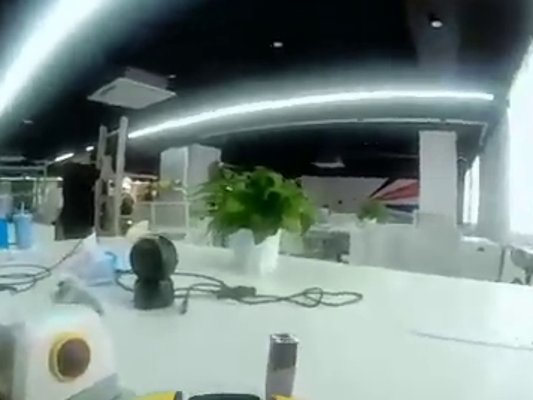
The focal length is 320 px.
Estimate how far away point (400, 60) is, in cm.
269.7
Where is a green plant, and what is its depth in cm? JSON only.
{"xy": [262, 202], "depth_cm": 88.0}
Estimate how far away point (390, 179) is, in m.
5.122
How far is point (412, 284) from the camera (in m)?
0.845
